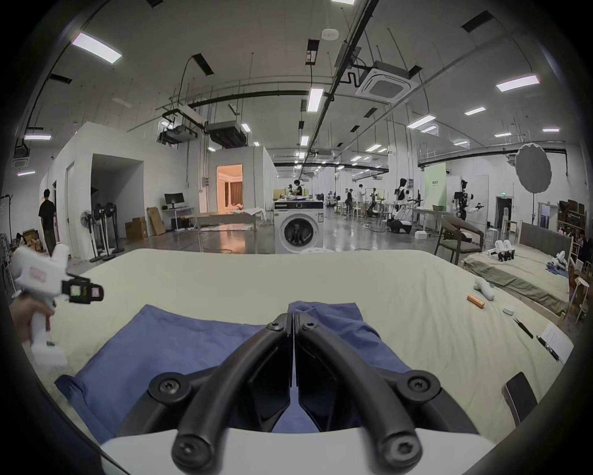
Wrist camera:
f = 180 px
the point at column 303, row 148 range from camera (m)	7.73
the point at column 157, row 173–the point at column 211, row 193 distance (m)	2.45
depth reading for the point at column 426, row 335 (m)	0.29
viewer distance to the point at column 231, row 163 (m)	6.38
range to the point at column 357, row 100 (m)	5.57
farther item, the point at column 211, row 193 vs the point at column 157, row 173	point at column 211, row 193
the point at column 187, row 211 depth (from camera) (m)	5.77
